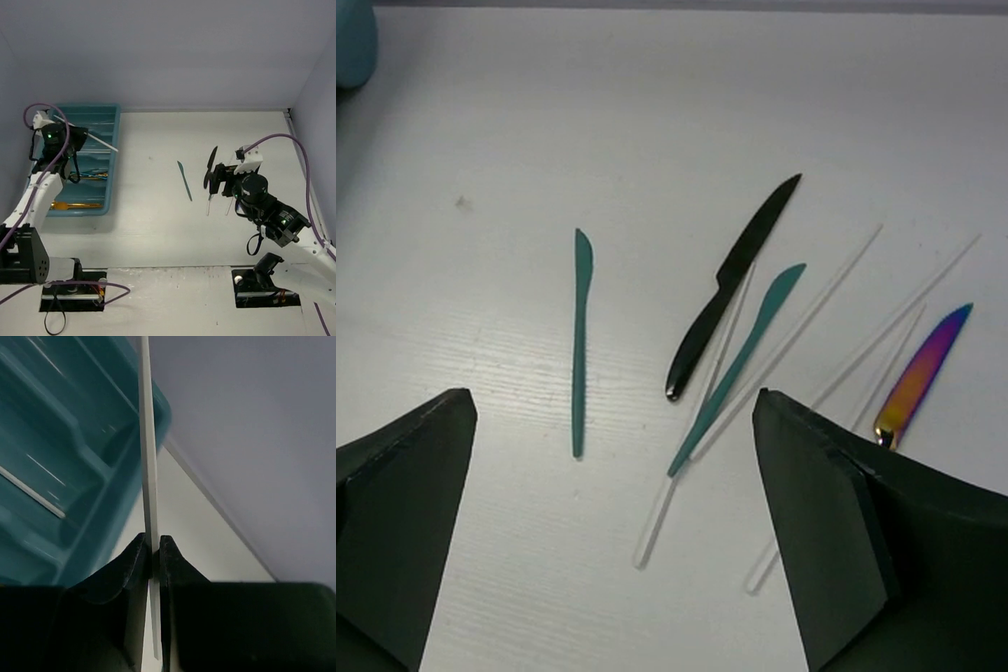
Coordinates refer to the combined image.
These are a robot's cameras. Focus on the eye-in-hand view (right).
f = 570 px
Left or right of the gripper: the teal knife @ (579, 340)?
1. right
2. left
2
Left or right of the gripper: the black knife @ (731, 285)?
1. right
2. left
1
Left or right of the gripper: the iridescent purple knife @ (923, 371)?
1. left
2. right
2
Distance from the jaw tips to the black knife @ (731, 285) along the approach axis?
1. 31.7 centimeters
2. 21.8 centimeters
2
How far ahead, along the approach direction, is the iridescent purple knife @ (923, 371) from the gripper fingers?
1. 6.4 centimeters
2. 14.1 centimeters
2
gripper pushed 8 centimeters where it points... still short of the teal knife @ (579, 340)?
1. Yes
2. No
1
